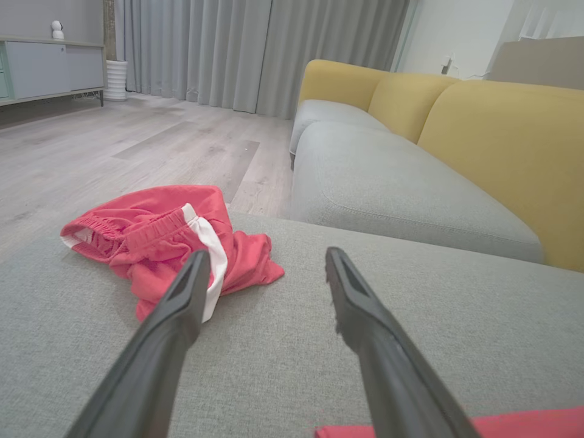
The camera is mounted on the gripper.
What's the depth of the spot at (175,114) in this frame? No need to be exact. Answer: about 9 ft
What's the depth of the spot at (571,44) in this frame? No need to be exact. Answer: about 4 ft
What's the depth of the spot at (68,191) in this frame? No need to be exact. Answer: about 4 ft
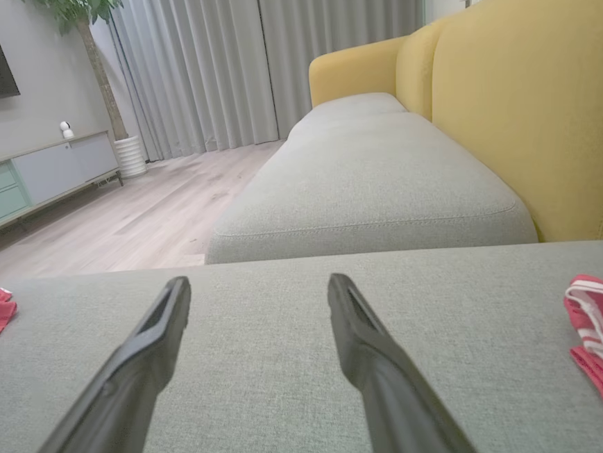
What's the depth of the spot at (73,340) in this frame? No need to be exact. Answer: about 1 ft
What's the depth of the spot at (11,45) in this frame? No need to be exact. Answer: about 8 ft
What's the depth of the spot at (60,358) in this frame? No need to be exact. Answer: about 1 ft
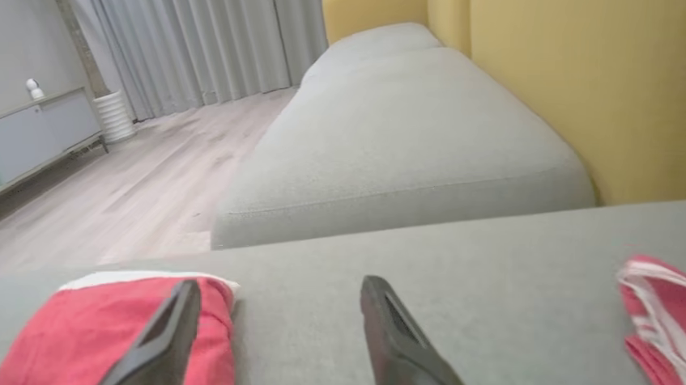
What's the depth of the spot at (536,153) in this frame? No need to be exact. Answer: about 2 ft
What's the depth of the spot at (352,314) in this frame? No need to be exact. Answer: about 1 ft
What's the depth of the spot at (196,83) in this frame? No need to be exact. Answer: about 13 ft
